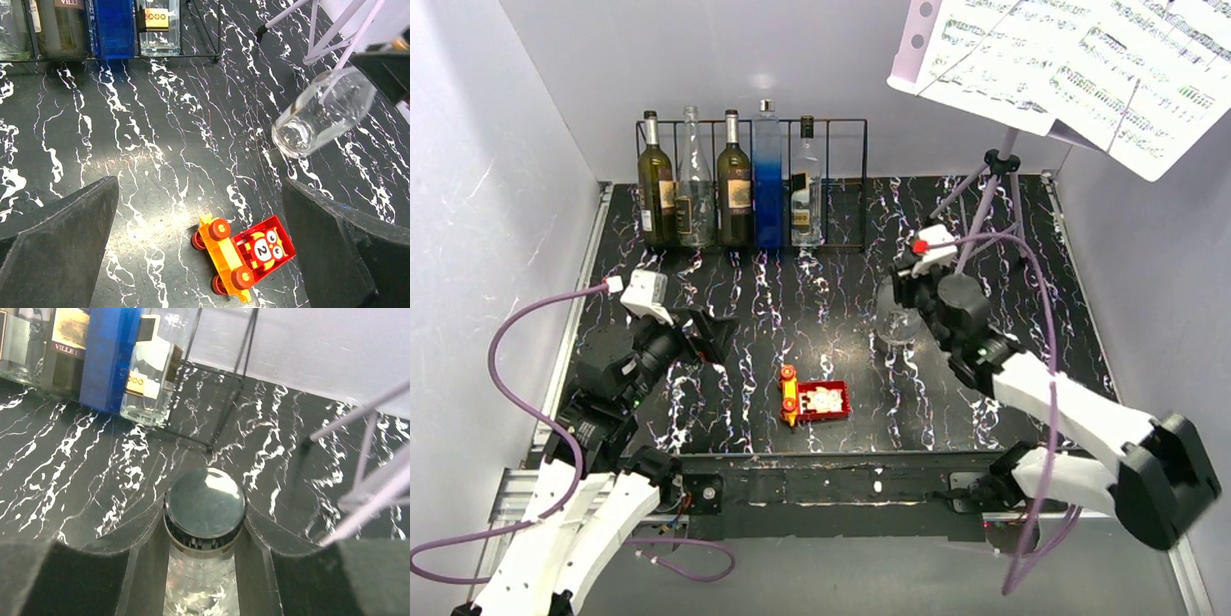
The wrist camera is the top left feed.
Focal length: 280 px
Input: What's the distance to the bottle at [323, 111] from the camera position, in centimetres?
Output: Approximately 41.4 cm.
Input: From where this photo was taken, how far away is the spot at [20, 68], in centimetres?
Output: Looks like 43.5 cm.
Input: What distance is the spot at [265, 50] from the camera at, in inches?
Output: 26.1 in, roughly.
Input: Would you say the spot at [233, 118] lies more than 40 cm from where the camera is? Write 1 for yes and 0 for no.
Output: 1
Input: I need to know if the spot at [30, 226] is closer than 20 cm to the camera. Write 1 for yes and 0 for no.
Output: 1
